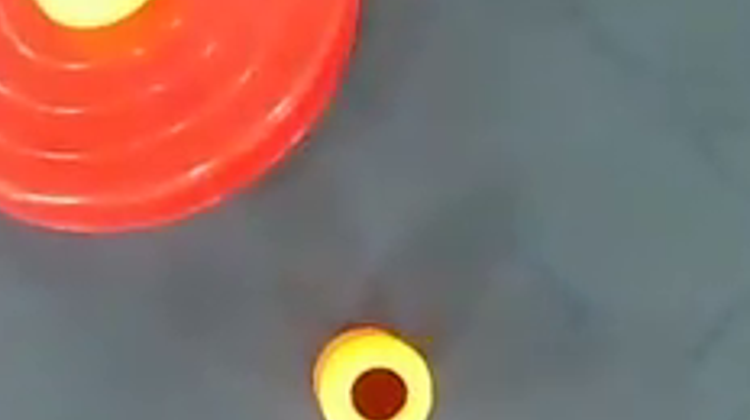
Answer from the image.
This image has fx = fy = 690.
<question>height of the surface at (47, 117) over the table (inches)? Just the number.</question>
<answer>0.9</answer>
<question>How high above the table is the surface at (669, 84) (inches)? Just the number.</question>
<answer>0.0</answer>
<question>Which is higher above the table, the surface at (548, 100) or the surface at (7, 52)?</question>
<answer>surface at (7, 52)</answer>
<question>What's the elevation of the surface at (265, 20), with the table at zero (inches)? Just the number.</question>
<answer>0.8</answer>
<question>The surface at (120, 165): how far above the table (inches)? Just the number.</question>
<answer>0.8</answer>
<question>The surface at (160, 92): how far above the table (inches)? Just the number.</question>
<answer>0.8</answer>
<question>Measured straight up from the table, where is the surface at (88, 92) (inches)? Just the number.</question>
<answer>0.9</answer>
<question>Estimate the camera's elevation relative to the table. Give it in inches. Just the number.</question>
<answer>8.6</answer>
